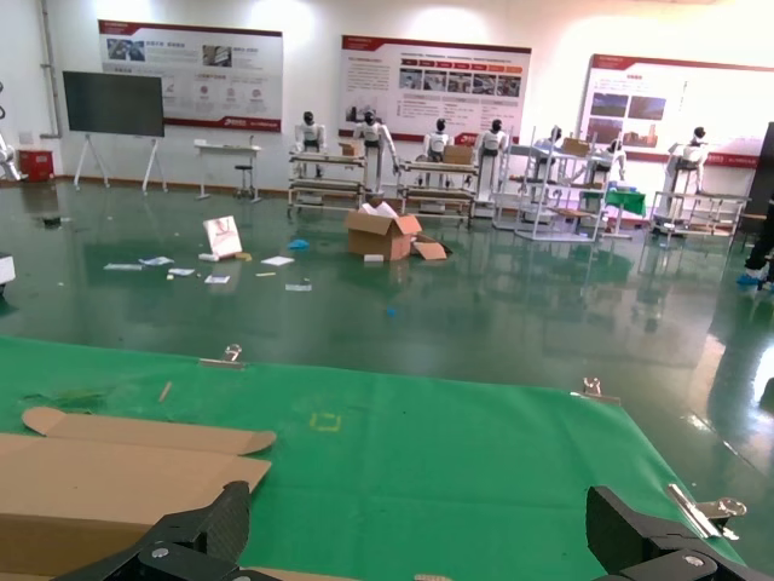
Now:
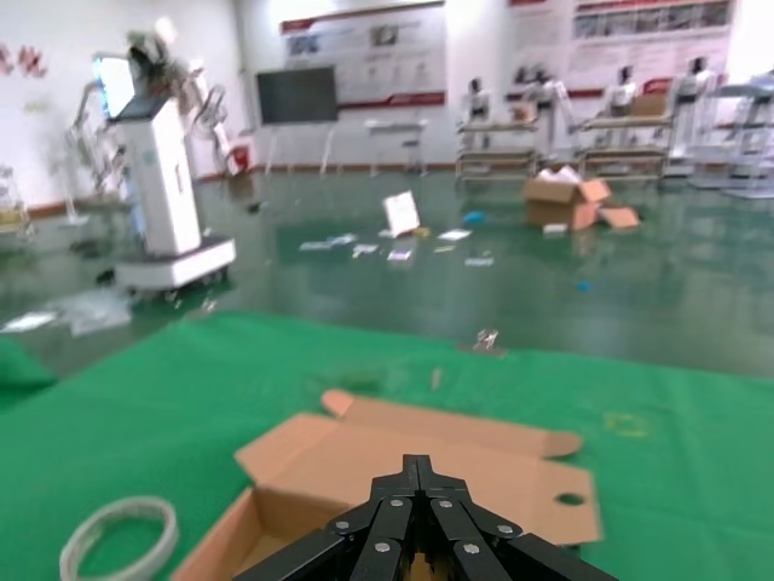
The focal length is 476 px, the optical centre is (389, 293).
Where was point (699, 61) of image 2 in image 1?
[498, 122]
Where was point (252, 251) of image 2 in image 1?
[45, 270]
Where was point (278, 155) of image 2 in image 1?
[91, 166]
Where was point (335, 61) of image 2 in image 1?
[163, 73]
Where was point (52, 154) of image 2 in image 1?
out of view
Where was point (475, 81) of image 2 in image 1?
[308, 114]
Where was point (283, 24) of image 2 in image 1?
[101, 23]
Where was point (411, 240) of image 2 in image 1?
[234, 264]
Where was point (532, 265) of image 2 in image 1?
[351, 292]
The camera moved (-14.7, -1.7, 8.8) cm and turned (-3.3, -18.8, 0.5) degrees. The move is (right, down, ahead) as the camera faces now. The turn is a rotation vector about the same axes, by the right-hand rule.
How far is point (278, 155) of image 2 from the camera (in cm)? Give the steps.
Same point in image 1: (91, 166)
Lens distortion: small
With the camera's turn undone = (91, 166) rotated by (3.3, 18.8, -0.5) degrees = (273, 156)
Disparity in x = 273 - 278 = -5 px, too small to triangulate
Depth ≈ 813.4 cm
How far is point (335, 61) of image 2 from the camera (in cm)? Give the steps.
Same point in image 1: (163, 73)
Lens distortion: small
With the camera's turn undone = (163, 73) rotated by (3.3, 18.8, -0.5) degrees = (329, 62)
Disparity in x = 329 - 335 = -6 px, too small to triangulate
Depth ≈ 736.8 cm
